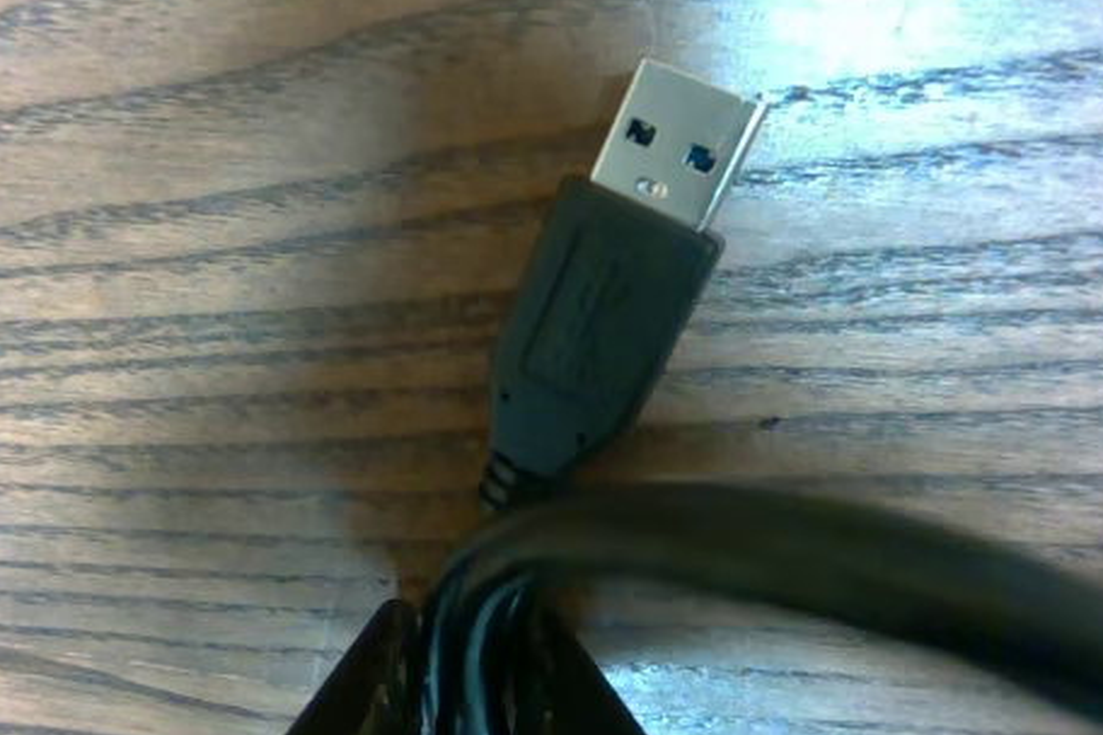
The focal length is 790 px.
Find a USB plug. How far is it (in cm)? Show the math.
Position in the image: (627, 252)
Endpoints: (526, 500), (697, 81)
Size in pixels = sqrt((697 - 526)**2 + (500 - 81)**2) = 453 px
True size ~ 4.8 cm
Depth = focal length * true size / size in pixels = 790 * 4.8 / 453 = 8.4 cm
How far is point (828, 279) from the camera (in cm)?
8.1
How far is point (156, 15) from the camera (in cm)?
8.2
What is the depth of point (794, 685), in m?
0.09
